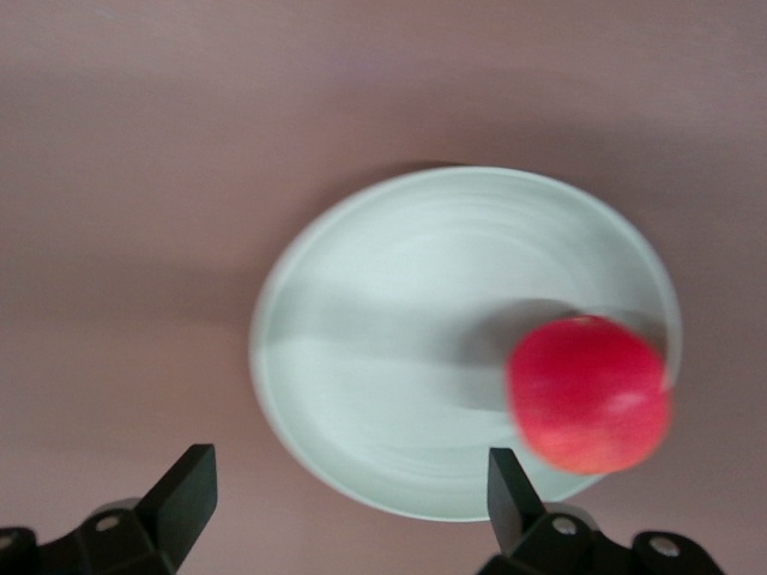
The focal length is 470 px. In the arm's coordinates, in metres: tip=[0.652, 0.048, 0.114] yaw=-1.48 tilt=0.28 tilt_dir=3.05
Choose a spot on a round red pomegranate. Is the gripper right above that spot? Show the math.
Round red pomegranate: pixel (590, 395)
Going straight down, the gripper lands at: (375, 320)
Error right in the picture: about 0.100 m
Error up in the picture: about -0.005 m
Picture right, in the arm's axes = (cos(yaw), sin(yaw)) = (cos(-1.48), sin(-1.48)) = (0.091, -0.996)
Picture up, in the arm's axes = (-sin(yaw), cos(yaw)) = (0.996, 0.091)
Move = error right * picture right + error up * picture up = 0.100 * (0.091, -0.996) + (-0.005) * (0.996, 0.091) = (0.004, -0.100) m
New position = tip + move = (0.652, 0.048) + (0.004, -0.100) = (0.656, -0.052) m
Distance to move = sqrt(0.004^2 + (-0.100)^2) = 0.100 m
Lined up (within 0.02 m)? 0.100 >= 0.02, so no
